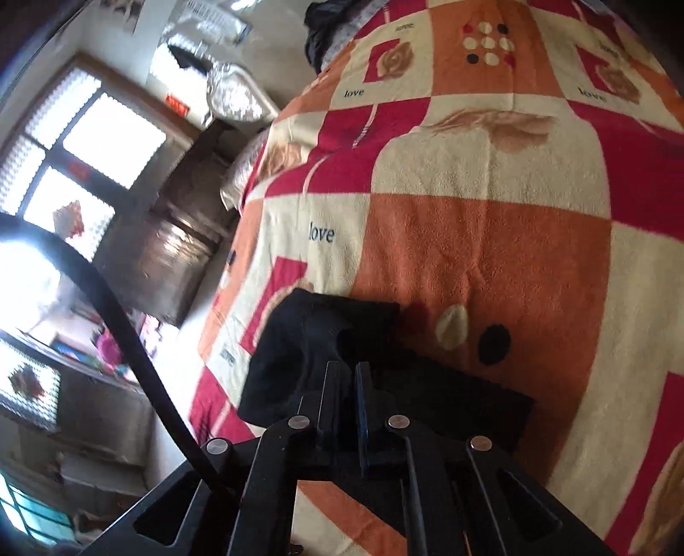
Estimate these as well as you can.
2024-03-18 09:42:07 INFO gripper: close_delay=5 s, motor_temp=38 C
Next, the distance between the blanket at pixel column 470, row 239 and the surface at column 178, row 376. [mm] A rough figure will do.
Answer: 2393 millimeters
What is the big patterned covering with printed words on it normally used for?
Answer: Keeping warm in bed
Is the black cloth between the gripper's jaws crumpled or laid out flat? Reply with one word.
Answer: Crumpled
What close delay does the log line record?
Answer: The log line records a close delay of 5 s.
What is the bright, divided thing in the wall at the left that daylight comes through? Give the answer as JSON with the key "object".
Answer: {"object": "window"}
